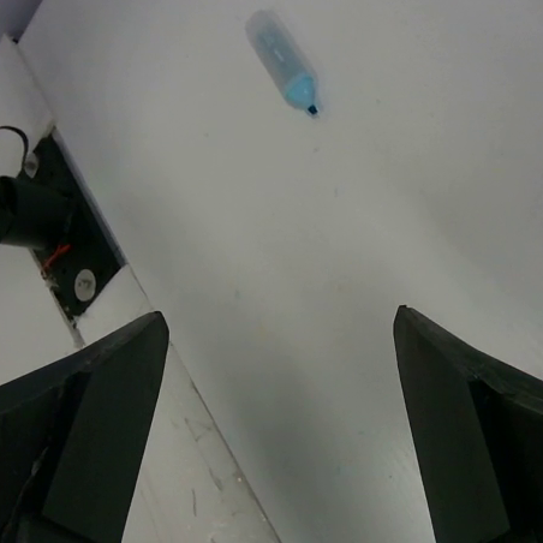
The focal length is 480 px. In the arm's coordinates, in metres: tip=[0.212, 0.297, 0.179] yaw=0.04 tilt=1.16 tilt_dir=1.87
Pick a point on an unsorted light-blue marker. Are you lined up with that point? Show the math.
Unsorted light-blue marker: pixel (292, 75)
Where the gripper would land if it went straight down: (425, 336)
Error right in the image ~ -0.075 m
Error up in the image ~ 0.184 m
Image right, in the arm's axes = (cos(yaw), sin(yaw)) = (cos(0.04), sin(0.04)) = (0.999, 0.040)
Image up, in the arm's axes = (-sin(yaw), cos(yaw)) = (-0.040, 0.999)
Move = error right * image right + error up * image up = -0.075 * (0.999, 0.040) + 0.184 * (-0.040, 0.999) = (-0.082, 0.181) m
New position = tip + move = (0.212, 0.297) + (-0.082, 0.181) = (0.130, 0.478) m
Length of the move = sqrt((-0.082)**2 + 0.181**2) = 0.199 m
Lined up (within 0.02 m)? 0.199 >= 0.02, so no
